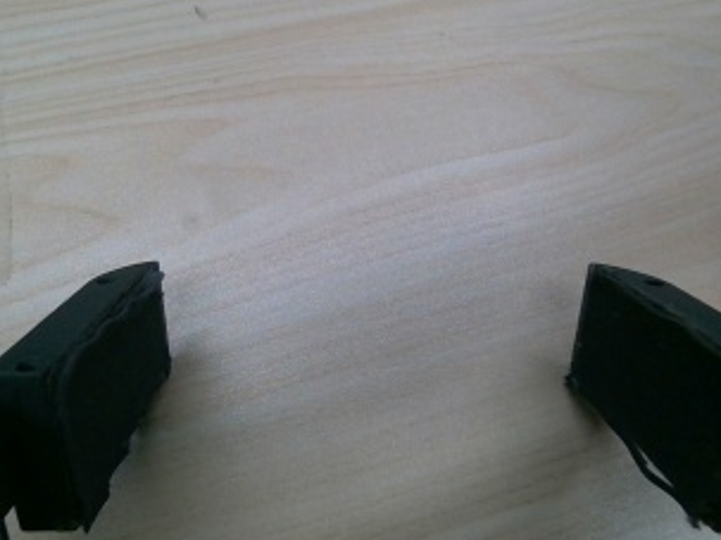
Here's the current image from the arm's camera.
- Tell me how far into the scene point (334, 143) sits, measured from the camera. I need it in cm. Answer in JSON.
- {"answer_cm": 15.7}
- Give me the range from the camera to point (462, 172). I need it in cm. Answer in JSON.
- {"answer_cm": 15.4}
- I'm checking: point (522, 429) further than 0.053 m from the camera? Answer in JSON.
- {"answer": true}
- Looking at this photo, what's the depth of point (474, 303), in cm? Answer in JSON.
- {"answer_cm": 13.2}
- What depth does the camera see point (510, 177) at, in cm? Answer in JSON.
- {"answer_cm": 15.4}
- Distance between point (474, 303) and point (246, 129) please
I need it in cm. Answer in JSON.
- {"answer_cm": 8.6}
